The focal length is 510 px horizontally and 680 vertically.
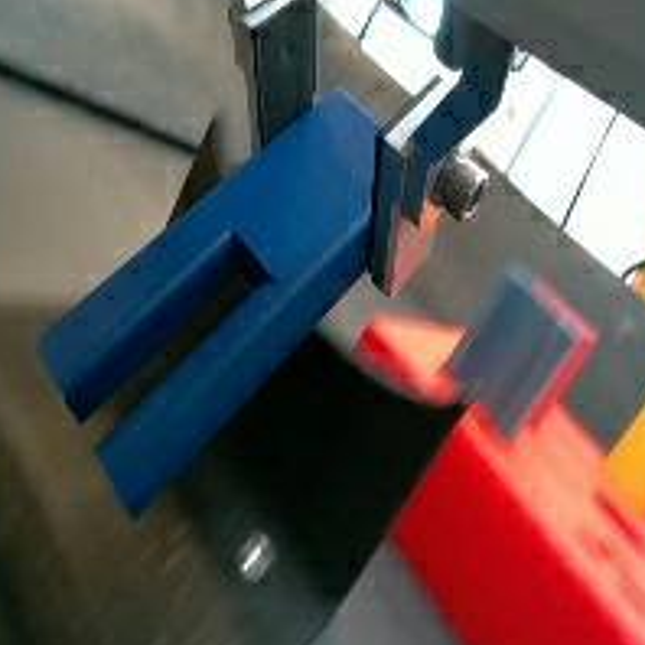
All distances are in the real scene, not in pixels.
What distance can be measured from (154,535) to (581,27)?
13.0 centimetres

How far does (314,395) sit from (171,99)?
11.94 inches

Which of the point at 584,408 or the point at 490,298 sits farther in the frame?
the point at 584,408

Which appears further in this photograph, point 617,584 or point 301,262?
point 617,584

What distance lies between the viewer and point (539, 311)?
0.23m

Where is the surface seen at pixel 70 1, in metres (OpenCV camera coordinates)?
(-0.167, -0.159, 0.324)

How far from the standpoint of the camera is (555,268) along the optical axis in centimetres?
53.9

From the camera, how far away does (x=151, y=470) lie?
107 mm

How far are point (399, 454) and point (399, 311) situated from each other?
1.201 ft

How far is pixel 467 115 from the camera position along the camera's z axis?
0.11 meters

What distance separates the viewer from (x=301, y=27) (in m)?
0.13

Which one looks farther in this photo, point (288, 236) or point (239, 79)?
point (239, 79)

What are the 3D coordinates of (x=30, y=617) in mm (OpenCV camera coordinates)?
(-64, 49, 111)

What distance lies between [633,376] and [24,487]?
0.54m

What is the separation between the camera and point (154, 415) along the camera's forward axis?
106 millimetres

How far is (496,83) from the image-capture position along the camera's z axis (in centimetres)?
10.1

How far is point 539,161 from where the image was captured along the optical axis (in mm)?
1701
